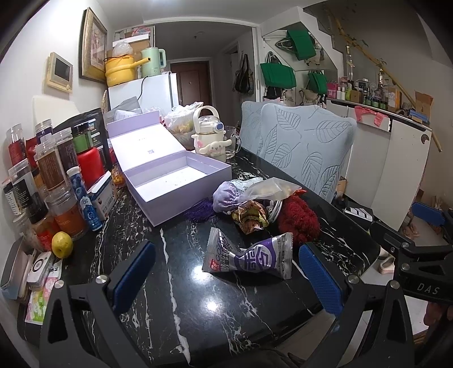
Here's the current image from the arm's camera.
(1) Is pulling the red canister to the right in the photo a way to move it away from the purple snack packet at pixel column 249, row 256?
Solution: no
(2) Reading this image like a line of Arabic text, which would you reach first, the red canister or the purple snack packet at pixel column 249, row 256?
Solution: the purple snack packet
(3) Suppose two grippers wait at opposite side edges of the image. Which one, right or left, has the shorter reach to the red fuzzy scrunchie?
Solution: right
(4) Does `assert z(the red fuzzy scrunchie) >= z(the red canister)` pass, with z the distance along the camera's optical axis?
Solution: no
(5) Viewed in portrait after an anticlockwise quarter-turn, does the red fuzzy scrunchie lie toward the bottom or top?
Solution: top
